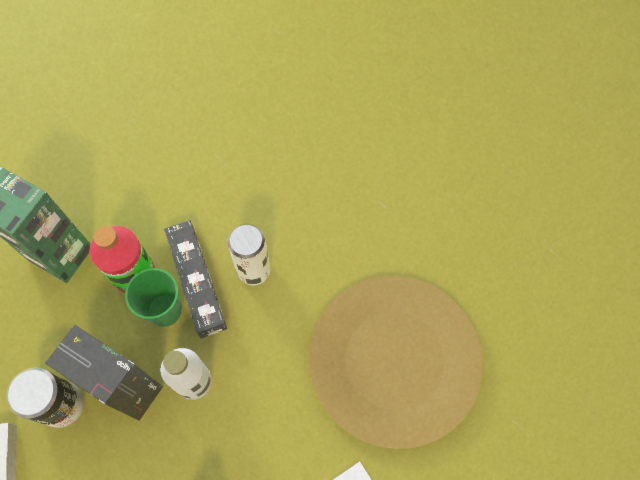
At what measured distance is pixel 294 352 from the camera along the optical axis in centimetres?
104.7

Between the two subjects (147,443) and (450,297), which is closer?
(147,443)

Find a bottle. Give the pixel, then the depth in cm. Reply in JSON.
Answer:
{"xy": [186, 373], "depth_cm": 91.0}

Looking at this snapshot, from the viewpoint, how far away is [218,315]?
1.03 meters

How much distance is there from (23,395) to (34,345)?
160mm

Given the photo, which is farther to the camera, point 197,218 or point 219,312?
point 197,218

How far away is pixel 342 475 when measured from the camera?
0.98 meters

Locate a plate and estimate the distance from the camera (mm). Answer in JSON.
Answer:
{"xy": [395, 362], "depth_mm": 1038}

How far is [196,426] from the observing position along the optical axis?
1.01 m

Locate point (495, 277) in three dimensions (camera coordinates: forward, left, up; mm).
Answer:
(1091, -278, -59)

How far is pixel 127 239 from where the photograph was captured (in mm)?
977

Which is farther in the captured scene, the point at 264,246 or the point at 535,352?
the point at 535,352

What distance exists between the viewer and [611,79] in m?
1.23

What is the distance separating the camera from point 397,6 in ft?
4.21

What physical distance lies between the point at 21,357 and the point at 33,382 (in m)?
0.15

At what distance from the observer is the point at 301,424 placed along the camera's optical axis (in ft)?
3.31

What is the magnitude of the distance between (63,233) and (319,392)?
1.440ft

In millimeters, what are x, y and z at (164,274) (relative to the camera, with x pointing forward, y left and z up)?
(1001, 226, -50)

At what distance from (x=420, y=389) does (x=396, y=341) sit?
0.08 meters
